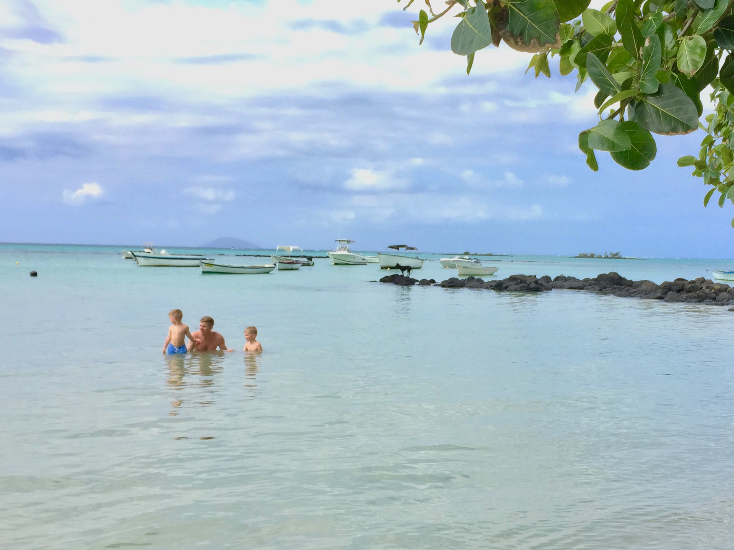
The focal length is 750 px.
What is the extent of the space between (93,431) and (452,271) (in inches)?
2770

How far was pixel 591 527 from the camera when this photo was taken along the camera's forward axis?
588cm

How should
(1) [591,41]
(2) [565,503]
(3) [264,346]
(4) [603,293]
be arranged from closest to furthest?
(1) [591,41]
(2) [565,503]
(3) [264,346]
(4) [603,293]

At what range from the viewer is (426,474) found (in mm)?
7402

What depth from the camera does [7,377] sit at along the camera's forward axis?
1343cm

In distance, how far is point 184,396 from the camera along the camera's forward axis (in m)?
11.6

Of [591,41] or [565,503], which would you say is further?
[565,503]

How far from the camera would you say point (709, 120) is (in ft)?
20.2

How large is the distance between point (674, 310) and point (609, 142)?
32021mm

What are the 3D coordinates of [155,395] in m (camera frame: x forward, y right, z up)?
(11.73, -3.23, -1.86)

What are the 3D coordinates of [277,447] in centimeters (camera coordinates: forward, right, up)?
(847, -100, -196)

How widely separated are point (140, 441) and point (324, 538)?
3866 millimetres

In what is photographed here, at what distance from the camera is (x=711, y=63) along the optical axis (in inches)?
108

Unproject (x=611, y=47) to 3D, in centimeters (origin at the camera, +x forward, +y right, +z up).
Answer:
(243, 81, 75)

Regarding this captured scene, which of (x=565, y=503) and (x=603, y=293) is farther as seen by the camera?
(x=603, y=293)

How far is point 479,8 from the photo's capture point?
181cm

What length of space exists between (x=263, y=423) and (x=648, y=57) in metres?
8.34

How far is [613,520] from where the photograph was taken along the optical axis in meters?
6.03

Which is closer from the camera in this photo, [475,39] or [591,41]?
[475,39]

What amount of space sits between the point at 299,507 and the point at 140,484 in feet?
5.56

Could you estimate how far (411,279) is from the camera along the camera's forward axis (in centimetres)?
4962

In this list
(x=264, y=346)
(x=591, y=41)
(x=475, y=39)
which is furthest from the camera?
(x=264, y=346)

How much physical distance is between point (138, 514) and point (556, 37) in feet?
17.9
